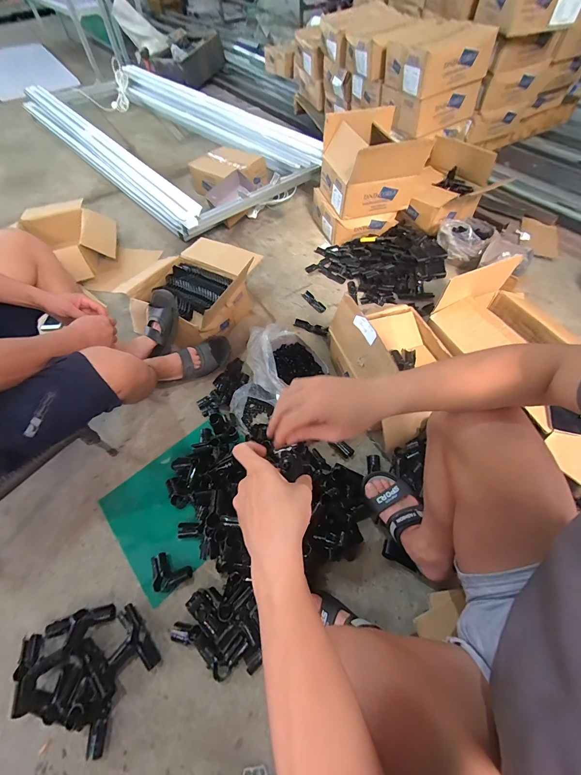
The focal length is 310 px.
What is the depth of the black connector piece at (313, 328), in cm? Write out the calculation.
Edges: (293, 322), (328, 333)
Real size ≈ 13.2 cm
Apparent size = √((328 − 293)² + (333 − 322)²) = 37 px
Depth = focal length × real size ÷ apparent size = 310 × 13.2 ÷ 37 = 110.6 cm
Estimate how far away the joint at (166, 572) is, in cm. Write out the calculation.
Edges: (152, 571), (193, 571)
Real size ≈ 9.6 cm
Apparent size = 193 − 152 = 41 px
Depth = focal length × real size ÷ apparent size = 310 × 9.6 ÷ 41 = 72.6 cm
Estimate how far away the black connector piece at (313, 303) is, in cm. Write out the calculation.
Edges: (303, 293), (324, 312)
Real size ≈ 10.9 cm
Apparent size = √((324 − 303)² + (312 − 293)²) = 28 px
Depth = focal length × real size ÷ apparent size = 310 × 10.9 ÷ 28 = 120.7 cm
